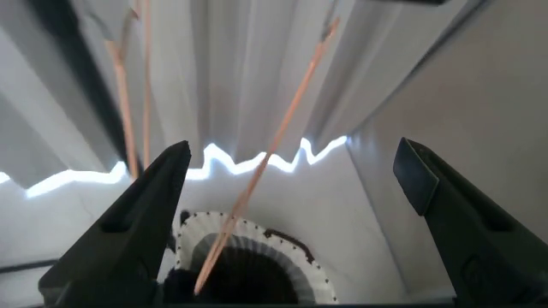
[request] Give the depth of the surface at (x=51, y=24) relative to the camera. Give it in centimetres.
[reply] Roughly 63.2 cm from the viewpoint.
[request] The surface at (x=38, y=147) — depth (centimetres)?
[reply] 99.2 cm from the camera.
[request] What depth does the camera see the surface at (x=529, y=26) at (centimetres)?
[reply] 74.0 cm.
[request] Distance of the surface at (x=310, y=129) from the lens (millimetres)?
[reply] 1307 mm from the camera.
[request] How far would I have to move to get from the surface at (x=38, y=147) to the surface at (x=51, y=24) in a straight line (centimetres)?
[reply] Just about 56.3 cm.
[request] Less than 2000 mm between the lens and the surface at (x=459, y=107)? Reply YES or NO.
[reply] YES.
